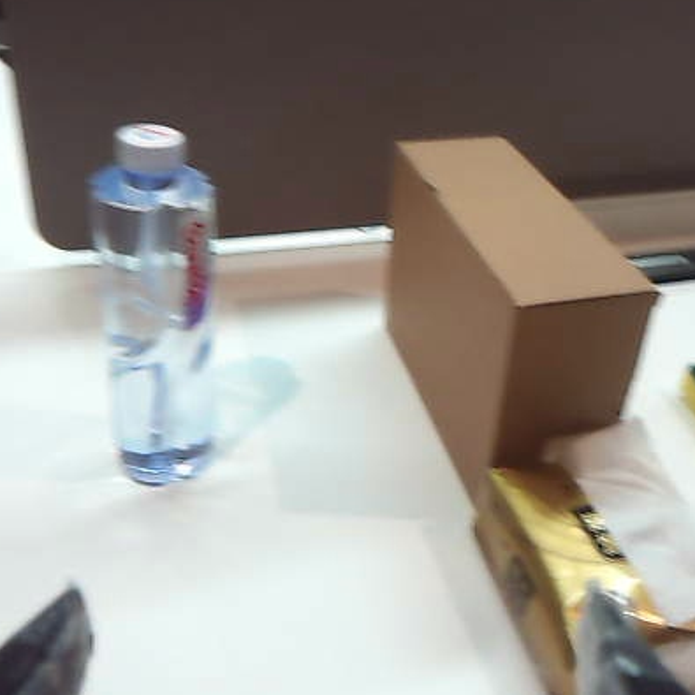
> Should the camera swing left or right to bring the bottle at <160, 317> toward the centre of the view?
left
> Suppose the photo fades out column by column, beginning on the left. Is the tissue pack gone before the middle of the picture?
no
> From the camera's view, which side of the bottle at <160, 317> faces away from the tissue pack, right or left, so a sideways reach there won't hit the tissue pack?
left
